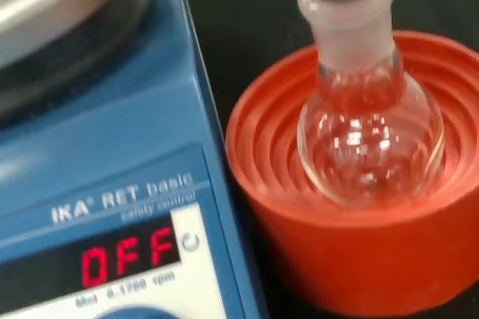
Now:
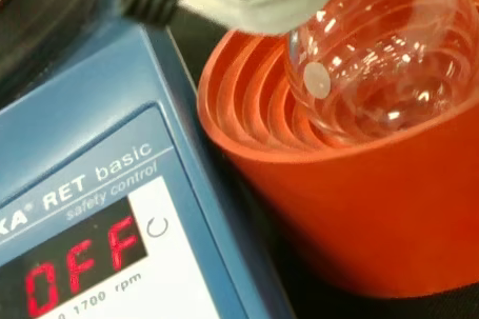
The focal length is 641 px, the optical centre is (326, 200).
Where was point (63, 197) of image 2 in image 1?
[119, 201]
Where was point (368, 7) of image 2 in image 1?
[368, 108]
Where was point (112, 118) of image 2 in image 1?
[164, 146]
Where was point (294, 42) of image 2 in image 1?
[308, 115]
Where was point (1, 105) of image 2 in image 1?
[63, 99]
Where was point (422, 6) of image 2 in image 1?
[406, 117]
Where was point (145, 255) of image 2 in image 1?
[178, 260]
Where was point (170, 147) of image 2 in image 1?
[206, 182]
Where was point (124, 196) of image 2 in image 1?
[168, 212]
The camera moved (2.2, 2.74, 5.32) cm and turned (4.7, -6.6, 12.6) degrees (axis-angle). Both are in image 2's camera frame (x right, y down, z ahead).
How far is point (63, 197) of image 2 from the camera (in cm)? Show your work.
In image 1: (119, 201)
Lens distortion: small
With the camera's turn undone = (119, 201) rotated by (-4.7, 6.6, -12.6) degrees = (207, 289)
Disparity in x = 207 - 63 = 144 px
Pixels from centre = 207 - 326 = -119 px
Depth = (focal length × move right - pixels from centre × move ahead) / disparity = (641 × 2.2 - (-119) × 5.32) / 144 = (1410.2 - (-633.08)) / 144 = 2043.28 / 144 = 14.2 cm
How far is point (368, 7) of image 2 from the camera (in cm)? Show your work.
In image 1: (368, 108)
Lens distortion: small
With the camera's turn undone = (368, 108) rotated by (-4.7, 6.6, -12.6) degrees = (426, 145)
Disparity in y = 145 - 7 = 138 px
Pixels from centre = 145 - 200 = -55 px
Depth = (focal length × move down - pixels from centre × move ahead) / disparity = (641 × 2.74 - (-55) × 5.32) / 138 = (1756.34 - (-292.6)) / 138 = 2048.94 / 138 = 14.8 cm
